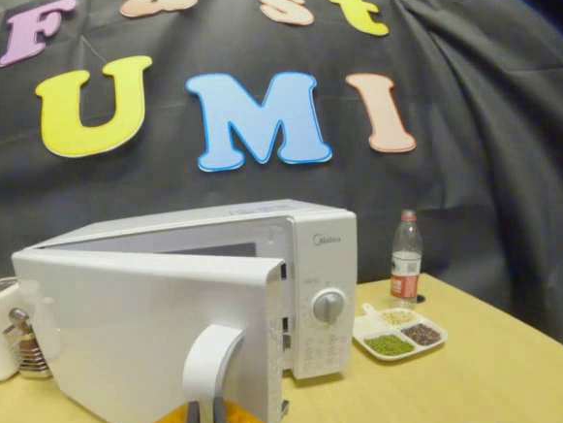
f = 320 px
Along the camera's viewing axis, point (230, 31) is 31.5 inches out.
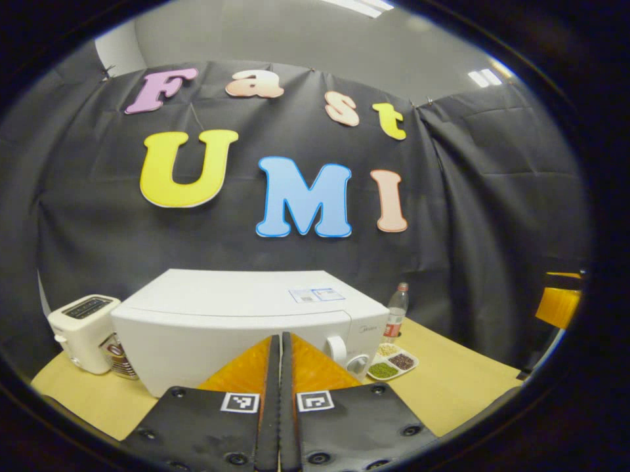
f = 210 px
Along the camera's viewing axis, point (241, 221) is 25.8 inches out.
